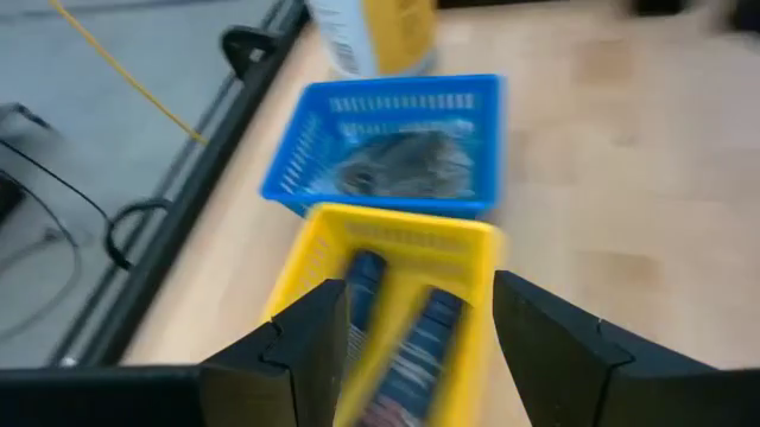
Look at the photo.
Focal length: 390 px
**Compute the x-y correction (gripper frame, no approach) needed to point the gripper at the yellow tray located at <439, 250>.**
right 22 mm, down 38 mm

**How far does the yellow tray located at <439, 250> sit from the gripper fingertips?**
~115 mm

